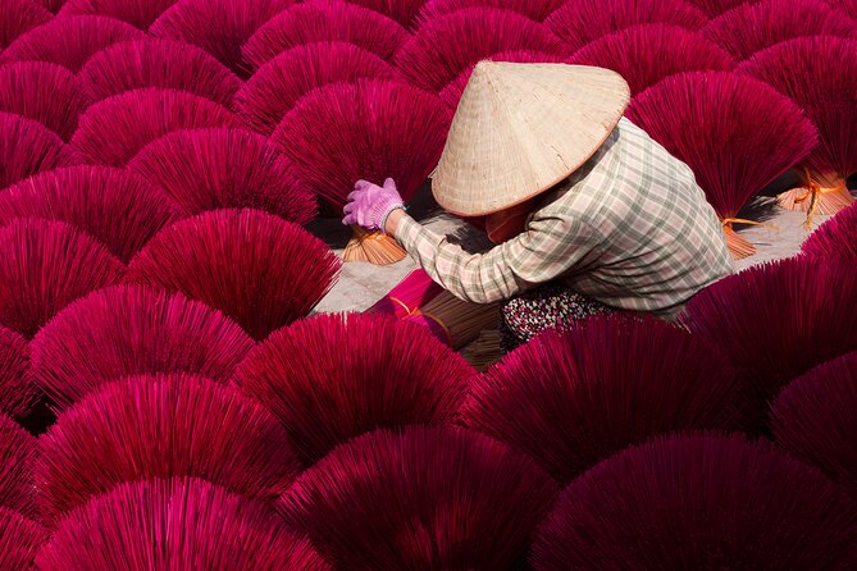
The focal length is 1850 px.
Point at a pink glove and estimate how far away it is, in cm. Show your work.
Pixel: (372, 204)
Edges: (342, 220), (397, 191)
Span in pixels = sqrt((397 - 342)^2 + (220 - 191)^2) = 62 px
True span: about 14.3 cm
Depth = focal length * true span / span in pixels = 1850 * 14.3 / 62 = 426.7 cm
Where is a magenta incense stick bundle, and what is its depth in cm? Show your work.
Pixel: (351, 378)
Edges: (236, 380), (474, 373)
Span in pixels = sqrt((474 - 236)^2 + (380 - 373)^2) = 238 px
True span: about 46.1 cm
Depth = focal length * true span / span in pixels = 1850 * 46.1 / 238 = 358.3 cm
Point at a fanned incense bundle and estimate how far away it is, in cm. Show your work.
Pixel: (602, 391)
Edges: (461, 411), (733, 373)
Span in pixels = sqrt((733 - 461)^2 + (411 - 373)^2) = 275 px
True span: about 51.1 cm
Depth = focal length * true span / span in pixels = 1850 * 51.1 / 275 = 343.8 cm
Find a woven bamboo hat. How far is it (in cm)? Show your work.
Pixel: (524, 133)
Edges: (432, 190), (614, 72)
Span in pixels = sqrt((614 - 432)^2 + (190 - 72)^2) = 217 px
True span: about 46.0 cm
Depth = focal length * true span / span in pixels = 1850 * 46.0 / 217 = 392.2 cm
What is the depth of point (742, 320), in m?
3.655
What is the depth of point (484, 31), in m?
5.375
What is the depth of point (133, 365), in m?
3.634
